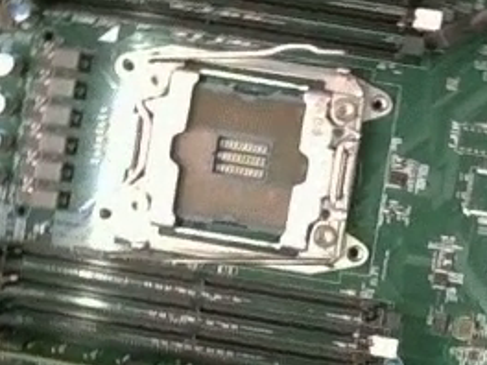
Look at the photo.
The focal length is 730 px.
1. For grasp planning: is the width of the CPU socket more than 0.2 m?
no
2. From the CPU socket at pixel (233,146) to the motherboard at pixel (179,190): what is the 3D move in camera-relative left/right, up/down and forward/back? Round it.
0.02 m left; 0.02 m down; 0.00 m back
